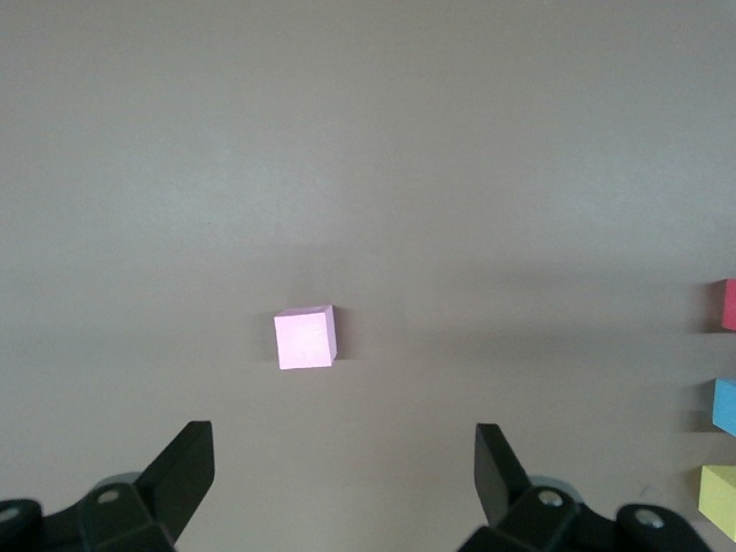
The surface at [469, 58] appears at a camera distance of 20.6in.
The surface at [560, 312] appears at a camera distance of 21.8in.
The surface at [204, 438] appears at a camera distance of 5.6in.
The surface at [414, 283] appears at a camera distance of 21.8in.
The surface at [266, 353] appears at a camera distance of 22.5in.
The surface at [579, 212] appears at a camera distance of 21.2in.
